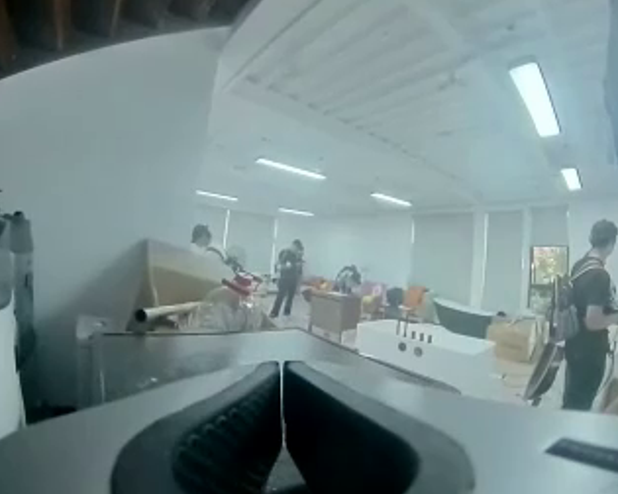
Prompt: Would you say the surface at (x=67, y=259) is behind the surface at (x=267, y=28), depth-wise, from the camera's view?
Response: no

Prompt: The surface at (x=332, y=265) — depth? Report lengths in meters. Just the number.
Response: 5.61

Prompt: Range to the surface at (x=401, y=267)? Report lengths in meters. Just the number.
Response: 6.18

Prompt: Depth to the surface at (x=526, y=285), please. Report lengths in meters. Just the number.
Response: 4.89

